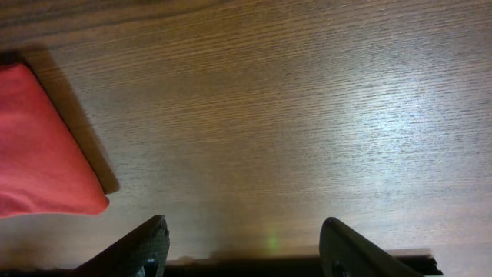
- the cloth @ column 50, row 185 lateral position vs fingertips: left by 19.0 cm
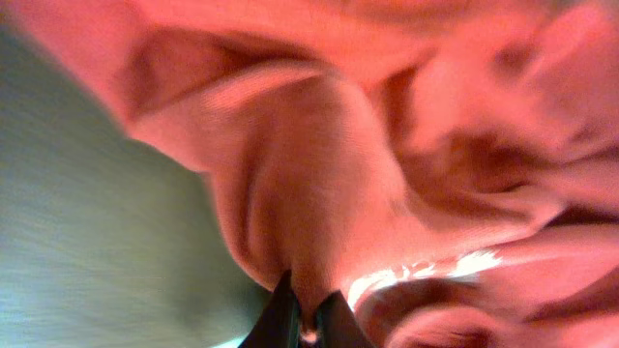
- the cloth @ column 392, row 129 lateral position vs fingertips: right by 3.7 cm
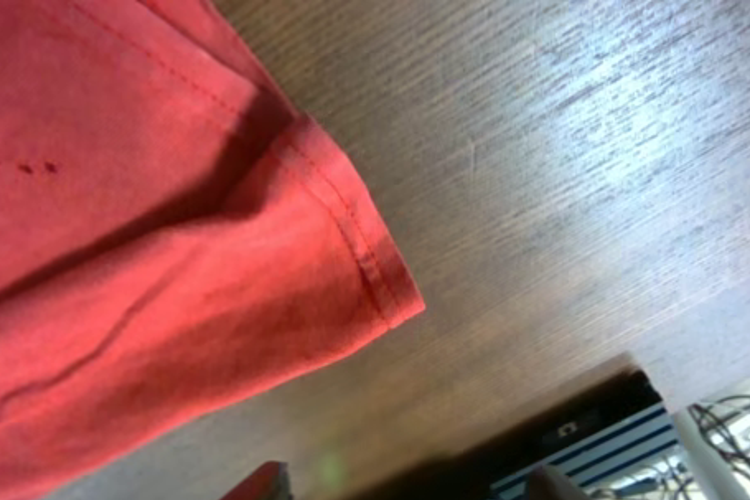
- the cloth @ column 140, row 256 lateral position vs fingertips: left by 7.8 cm
